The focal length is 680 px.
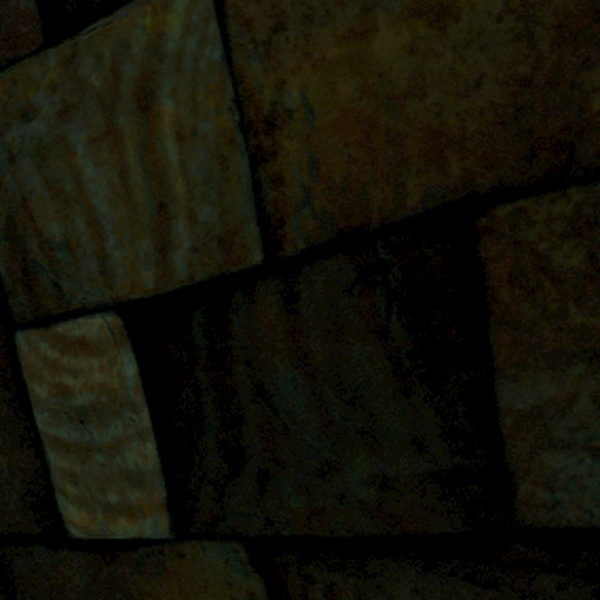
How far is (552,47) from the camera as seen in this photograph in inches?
31.0

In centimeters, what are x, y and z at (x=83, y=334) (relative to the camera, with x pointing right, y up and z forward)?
(-35, -6, 105)

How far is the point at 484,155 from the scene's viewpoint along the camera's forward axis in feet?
2.68

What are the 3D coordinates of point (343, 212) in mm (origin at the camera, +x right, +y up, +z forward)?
(44, 99, 877)

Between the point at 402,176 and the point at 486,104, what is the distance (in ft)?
0.35

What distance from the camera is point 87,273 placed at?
1031mm

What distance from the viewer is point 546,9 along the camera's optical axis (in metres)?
0.79

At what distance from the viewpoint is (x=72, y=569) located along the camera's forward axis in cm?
111

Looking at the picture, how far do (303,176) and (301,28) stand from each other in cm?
16

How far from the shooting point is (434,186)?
0.84 m

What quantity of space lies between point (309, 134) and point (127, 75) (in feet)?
0.93

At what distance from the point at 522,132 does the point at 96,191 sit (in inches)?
22.3

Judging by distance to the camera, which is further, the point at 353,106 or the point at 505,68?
the point at 353,106

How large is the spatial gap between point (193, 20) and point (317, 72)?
0.19 metres

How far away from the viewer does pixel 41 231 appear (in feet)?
3.47

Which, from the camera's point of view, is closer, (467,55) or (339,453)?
(467,55)

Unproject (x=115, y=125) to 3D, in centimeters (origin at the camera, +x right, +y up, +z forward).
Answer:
(-27, 24, 99)

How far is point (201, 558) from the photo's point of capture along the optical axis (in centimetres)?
100

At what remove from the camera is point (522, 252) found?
81 cm

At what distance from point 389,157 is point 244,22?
9.9 inches
